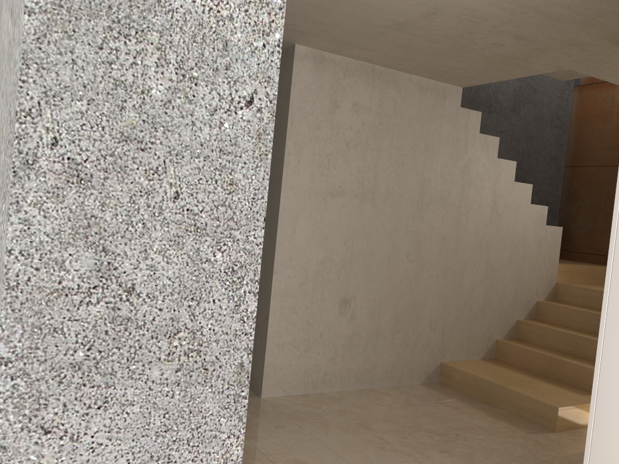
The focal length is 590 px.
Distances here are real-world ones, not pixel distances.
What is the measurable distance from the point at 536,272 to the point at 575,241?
4.75 feet

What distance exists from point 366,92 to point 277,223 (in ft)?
3.98

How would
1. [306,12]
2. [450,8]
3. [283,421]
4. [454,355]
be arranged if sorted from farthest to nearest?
[454,355] > [283,421] > [306,12] > [450,8]

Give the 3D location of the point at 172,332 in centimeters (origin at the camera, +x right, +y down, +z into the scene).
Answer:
(-11, 8, 48)

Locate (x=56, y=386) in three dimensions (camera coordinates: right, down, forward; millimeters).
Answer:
(-188, 115, 438)

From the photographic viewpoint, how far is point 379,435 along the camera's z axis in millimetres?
3701

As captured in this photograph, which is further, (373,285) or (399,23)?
(373,285)

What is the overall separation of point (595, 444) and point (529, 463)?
1508 mm

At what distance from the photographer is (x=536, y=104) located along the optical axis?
6.56 metres

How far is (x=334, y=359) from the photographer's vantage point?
14.7 ft

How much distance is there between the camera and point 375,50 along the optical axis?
13.3 ft

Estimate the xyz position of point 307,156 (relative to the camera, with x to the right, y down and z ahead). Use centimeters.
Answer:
(-1, -54, 421)

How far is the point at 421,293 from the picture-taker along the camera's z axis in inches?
192

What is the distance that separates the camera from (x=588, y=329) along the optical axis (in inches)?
203

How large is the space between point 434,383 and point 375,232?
4.78ft

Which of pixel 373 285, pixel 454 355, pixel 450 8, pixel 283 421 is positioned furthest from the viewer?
pixel 454 355

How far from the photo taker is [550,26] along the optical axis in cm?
325

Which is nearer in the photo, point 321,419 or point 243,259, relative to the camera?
point 243,259

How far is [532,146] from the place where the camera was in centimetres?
659

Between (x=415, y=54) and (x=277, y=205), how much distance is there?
1410 millimetres

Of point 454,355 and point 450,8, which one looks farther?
point 454,355

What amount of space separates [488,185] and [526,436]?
84.7 inches

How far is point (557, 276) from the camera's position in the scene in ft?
18.8
